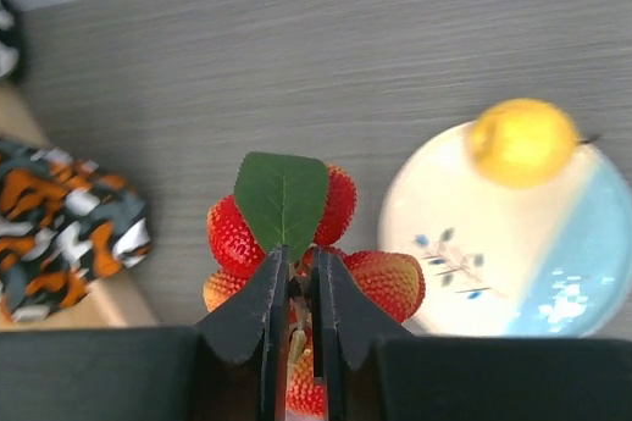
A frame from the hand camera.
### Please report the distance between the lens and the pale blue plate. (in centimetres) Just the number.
40.4

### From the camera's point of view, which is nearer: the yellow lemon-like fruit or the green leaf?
green leaf

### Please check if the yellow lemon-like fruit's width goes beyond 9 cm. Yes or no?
No

